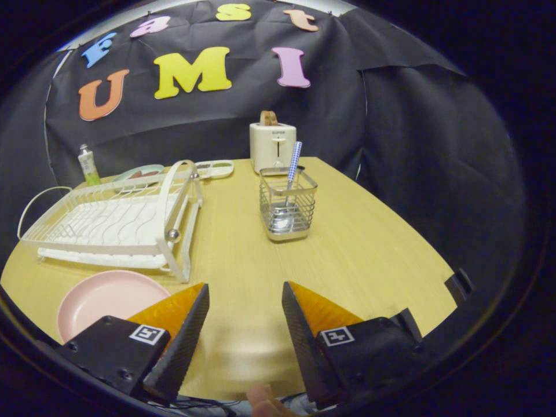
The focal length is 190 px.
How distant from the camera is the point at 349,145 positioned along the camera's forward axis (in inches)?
34.06

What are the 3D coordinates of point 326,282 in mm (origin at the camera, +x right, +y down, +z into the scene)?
(63, 102, 208)

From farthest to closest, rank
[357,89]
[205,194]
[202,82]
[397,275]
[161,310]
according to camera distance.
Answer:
[357,89] > [202,82] > [205,194] > [397,275] > [161,310]

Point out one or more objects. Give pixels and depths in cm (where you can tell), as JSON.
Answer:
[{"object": "wire basket", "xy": [288, 204]}, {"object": "pink plate", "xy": [106, 299], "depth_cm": 12.4}, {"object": "empty white dish rack", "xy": [112, 223], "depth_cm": 27.2}, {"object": "pale wooden desk", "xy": [372, 254], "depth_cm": 25.8}, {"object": "cream toaster", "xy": [271, 147], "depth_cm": 47.8}]

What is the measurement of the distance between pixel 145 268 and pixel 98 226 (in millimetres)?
210

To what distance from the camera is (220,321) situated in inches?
5.88

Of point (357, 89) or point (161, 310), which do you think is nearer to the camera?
point (161, 310)

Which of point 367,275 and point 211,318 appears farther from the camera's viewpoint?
point 367,275

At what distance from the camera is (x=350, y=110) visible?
76.0cm

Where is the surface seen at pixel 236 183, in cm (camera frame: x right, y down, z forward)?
(-11.5, -8.2, 51.4)

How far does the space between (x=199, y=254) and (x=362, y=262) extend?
0.24 meters

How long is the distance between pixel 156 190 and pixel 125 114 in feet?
1.74

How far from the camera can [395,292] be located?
185 mm

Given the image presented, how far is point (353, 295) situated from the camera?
0.19 metres

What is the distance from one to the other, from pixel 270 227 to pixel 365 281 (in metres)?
0.17

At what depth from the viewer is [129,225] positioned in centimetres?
27.6

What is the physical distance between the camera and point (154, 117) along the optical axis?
570mm

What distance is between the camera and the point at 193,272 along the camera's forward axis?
0.21m
